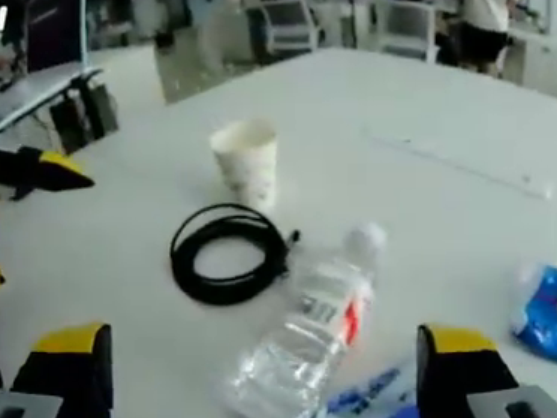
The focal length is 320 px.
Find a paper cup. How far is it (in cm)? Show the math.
Position in the image: (247, 137)
Endpoints: (243, 122), (243, 203)
Size in the image = 203 − 122 = 81 px
Real size ≈ 9.2 cm
Distance = focal length × real size / size in the image = 320 × 9.2 / 81 = 36.3 cm
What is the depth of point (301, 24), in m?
2.522
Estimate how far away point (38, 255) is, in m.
0.325
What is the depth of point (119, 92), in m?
1.822
